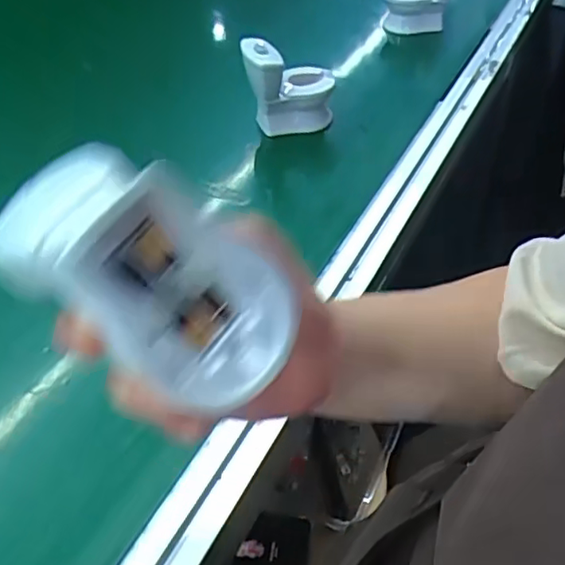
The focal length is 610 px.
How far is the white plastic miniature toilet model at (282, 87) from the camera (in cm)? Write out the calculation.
Endpoints: (267, 41), (267, 136)
True span ≈ 10.8 cm
Apparent span = 136 − 41 = 95 px
Distance from the camera = focal length × true span / apparent span = 610 × 10.8 / 95 = 69.3 cm
